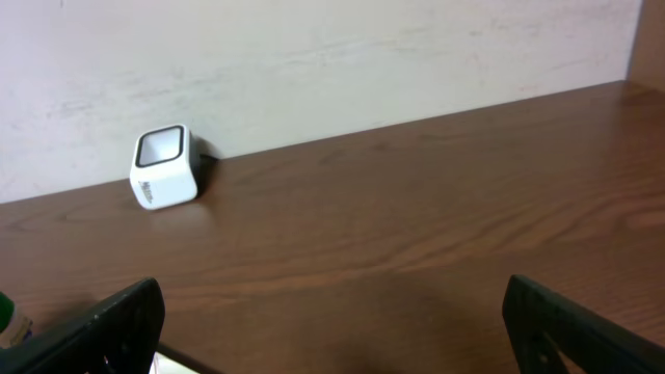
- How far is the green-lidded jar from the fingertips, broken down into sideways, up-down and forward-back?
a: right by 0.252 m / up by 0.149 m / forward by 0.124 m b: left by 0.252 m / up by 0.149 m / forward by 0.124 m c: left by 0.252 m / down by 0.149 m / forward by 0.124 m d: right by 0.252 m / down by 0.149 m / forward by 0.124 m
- c
